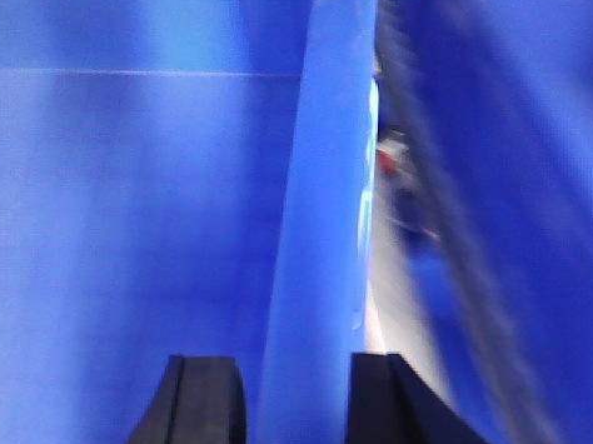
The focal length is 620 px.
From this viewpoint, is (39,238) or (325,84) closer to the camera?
(325,84)

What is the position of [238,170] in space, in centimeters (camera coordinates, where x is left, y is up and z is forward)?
(2.9, 2.6, 30.8)

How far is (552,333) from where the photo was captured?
0.344 m

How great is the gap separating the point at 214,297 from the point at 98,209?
0.073 m

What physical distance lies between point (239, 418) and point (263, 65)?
0.248 m

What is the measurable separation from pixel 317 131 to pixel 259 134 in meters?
0.207

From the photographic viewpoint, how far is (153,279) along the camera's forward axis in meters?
0.295

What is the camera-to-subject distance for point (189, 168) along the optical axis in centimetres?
30.9

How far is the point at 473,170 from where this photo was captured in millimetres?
461

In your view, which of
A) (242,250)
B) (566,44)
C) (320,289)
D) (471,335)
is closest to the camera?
(320,289)

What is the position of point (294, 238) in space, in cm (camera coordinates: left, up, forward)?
(0.0, -0.3, 10.5)

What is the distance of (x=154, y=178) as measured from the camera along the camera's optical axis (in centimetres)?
30.6

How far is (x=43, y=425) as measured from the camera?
277 mm

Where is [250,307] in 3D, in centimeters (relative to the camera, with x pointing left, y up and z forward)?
(2.3, -4.3, 30.7)

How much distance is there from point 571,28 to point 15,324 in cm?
48.9

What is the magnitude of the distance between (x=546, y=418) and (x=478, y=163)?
0.588 feet

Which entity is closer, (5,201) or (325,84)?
(325,84)

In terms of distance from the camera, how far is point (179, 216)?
295 millimetres

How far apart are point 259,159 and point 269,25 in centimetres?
6.8

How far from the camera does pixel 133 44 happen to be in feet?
1.057

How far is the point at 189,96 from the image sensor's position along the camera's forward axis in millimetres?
324

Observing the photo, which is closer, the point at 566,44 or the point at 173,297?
the point at 173,297

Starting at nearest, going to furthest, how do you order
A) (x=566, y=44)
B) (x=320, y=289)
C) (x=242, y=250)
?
(x=320, y=289)
(x=242, y=250)
(x=566, y=44)
